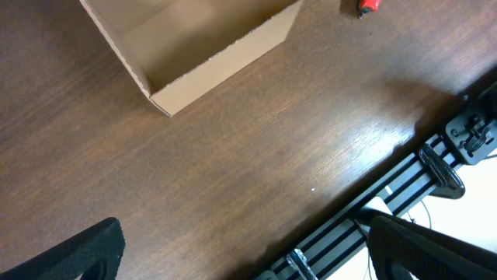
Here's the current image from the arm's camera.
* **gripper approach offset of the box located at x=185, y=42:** 29.9 cm
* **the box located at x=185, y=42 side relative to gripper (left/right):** left
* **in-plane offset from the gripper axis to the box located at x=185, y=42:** left by 8.8 cm and up by 4.1 cm
